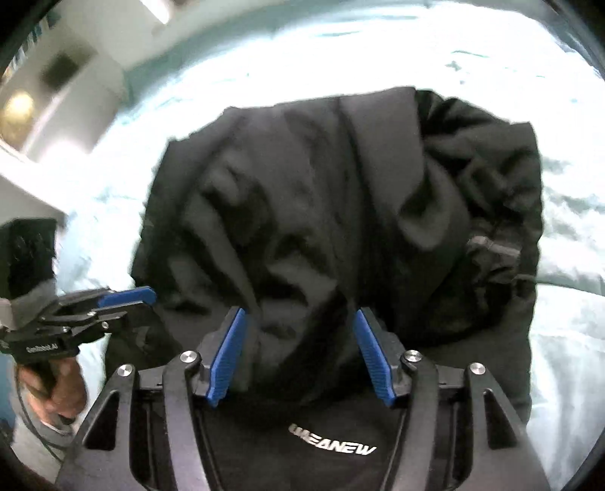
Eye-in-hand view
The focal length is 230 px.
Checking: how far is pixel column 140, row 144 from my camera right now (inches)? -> 16.2 in
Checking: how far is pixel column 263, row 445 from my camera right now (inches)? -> 5.2 in
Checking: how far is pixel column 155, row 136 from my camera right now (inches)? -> 15.0 in
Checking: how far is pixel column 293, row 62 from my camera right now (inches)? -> 11.7 in
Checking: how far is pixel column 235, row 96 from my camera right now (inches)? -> 12.6 in
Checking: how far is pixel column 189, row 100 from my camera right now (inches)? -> 14.7 in
